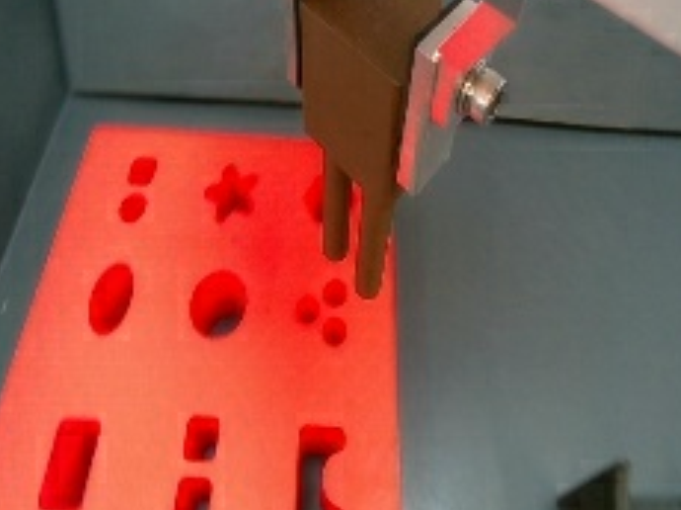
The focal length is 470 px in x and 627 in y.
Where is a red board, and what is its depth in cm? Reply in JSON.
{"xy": [190, 342], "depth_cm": 28.2}
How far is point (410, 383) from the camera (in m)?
0.326
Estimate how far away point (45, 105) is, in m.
0.411
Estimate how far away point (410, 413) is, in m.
0.316
